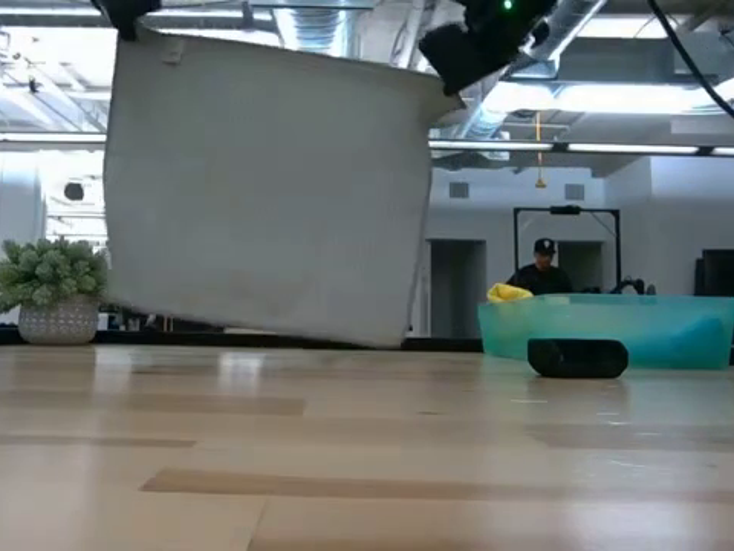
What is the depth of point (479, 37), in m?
0.513
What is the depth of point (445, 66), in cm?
48.8
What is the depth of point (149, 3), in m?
0.496
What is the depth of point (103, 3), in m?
0.477
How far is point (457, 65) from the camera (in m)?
0.479
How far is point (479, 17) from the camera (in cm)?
51.0
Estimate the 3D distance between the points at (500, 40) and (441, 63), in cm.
7.3
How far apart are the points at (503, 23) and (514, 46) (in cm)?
2.9
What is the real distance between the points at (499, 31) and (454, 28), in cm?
4.6
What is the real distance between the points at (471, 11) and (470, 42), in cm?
4.0
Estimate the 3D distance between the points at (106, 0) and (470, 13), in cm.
35.8
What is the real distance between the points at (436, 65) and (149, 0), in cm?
29.2
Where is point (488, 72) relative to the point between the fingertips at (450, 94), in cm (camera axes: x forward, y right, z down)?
-7.1, 2.4, 0.3
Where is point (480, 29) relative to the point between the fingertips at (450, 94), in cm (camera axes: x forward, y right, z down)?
-9.7, 0.8, -3.1
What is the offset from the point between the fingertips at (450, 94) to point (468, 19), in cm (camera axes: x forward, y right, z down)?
-9.5, -0.4, -4.3
